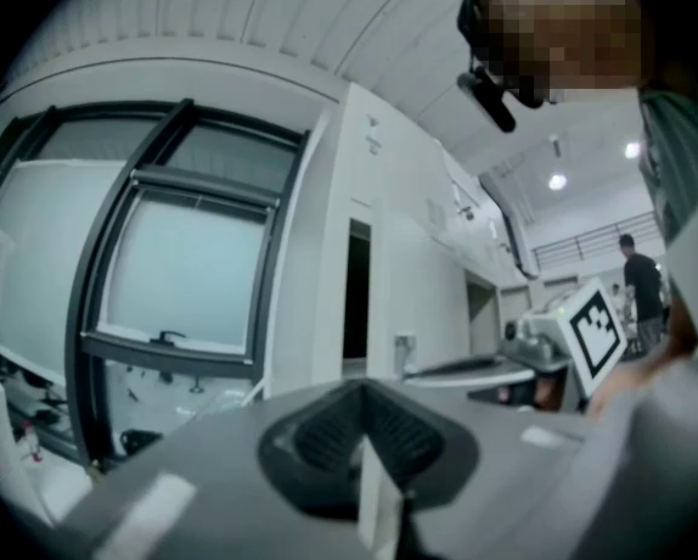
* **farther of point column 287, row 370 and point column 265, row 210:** Point column 265, row 210
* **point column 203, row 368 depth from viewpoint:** 60 centimetres
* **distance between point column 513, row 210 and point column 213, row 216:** 663 centimetres
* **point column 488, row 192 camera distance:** 379 centimetres
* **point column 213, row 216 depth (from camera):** 82 centimetres
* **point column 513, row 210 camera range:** 406 centimetres
